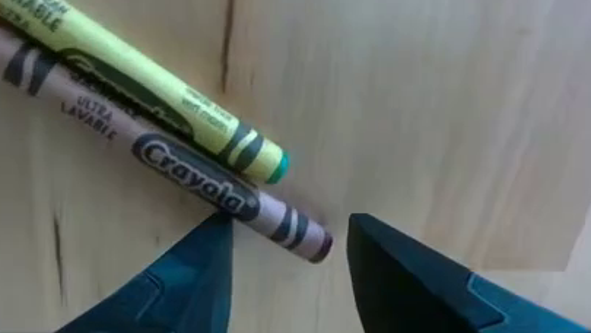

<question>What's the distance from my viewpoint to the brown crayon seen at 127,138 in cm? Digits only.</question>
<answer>8.9</answer>
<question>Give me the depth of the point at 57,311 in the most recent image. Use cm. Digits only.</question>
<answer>10.8</answer>
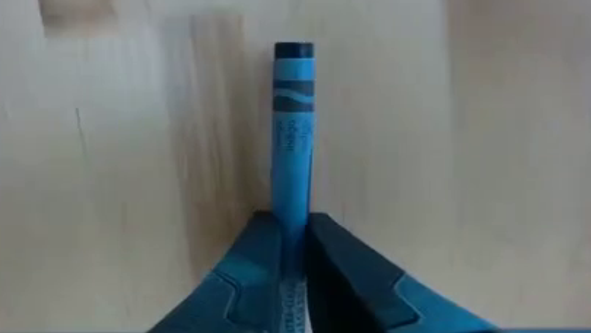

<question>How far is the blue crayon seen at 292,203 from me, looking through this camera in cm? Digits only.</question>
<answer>10.2</answer>
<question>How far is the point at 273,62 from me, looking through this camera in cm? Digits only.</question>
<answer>10.0</answer>
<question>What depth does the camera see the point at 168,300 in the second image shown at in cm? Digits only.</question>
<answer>11.4</answer>
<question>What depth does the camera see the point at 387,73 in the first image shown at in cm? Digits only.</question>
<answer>9.9</answer>
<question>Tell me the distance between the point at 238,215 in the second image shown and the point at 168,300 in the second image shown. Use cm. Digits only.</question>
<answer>2.7</answer>
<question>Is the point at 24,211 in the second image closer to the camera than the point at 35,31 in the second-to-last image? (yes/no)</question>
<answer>No.</answer>
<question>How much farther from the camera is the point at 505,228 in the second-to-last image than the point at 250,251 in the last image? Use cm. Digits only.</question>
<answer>3.5</answer>
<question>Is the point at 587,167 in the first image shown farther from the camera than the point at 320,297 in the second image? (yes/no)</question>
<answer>Yes.</answer>
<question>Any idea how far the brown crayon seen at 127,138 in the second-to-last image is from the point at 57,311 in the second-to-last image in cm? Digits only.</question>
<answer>4.9</answer>
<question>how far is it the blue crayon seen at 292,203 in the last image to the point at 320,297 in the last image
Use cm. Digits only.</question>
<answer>2.1</answer>
